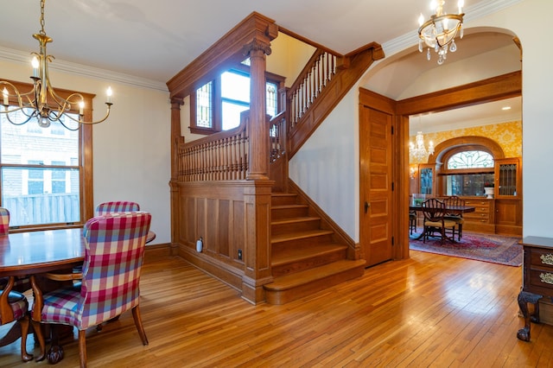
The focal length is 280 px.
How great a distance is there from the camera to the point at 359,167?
12.7ft

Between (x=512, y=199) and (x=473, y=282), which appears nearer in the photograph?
(x=473, y=282)

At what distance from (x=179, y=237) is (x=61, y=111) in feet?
9.61

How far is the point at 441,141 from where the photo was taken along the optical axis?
8.52 metres

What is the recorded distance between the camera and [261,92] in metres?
2.98

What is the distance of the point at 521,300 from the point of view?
89.9 inches

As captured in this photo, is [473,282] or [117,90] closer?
[473,282]

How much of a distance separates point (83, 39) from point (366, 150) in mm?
3902

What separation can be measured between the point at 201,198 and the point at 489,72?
4266 millimetres

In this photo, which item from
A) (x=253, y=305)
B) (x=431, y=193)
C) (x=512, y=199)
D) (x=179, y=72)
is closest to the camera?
(x=253, y=305)

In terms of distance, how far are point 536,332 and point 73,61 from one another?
20.1 feet

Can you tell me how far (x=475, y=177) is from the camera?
27.2 feet

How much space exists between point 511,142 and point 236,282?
319 inches

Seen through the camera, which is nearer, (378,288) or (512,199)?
(378,288)

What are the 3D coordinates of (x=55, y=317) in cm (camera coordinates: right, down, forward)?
(-149, 90, 186)

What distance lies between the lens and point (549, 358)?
1975 mm

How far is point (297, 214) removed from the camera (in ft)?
14.5

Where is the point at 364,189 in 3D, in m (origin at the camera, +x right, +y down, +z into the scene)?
(1.25, 0.08, 3.93)

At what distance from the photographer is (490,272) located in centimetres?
394

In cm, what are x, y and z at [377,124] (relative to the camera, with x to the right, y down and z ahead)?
(155, -91, 424)

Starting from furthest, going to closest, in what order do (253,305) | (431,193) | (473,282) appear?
(431,193)
(473,282)
(253,305)

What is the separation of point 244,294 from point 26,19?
3722 millimetres

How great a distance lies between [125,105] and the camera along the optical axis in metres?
4.43
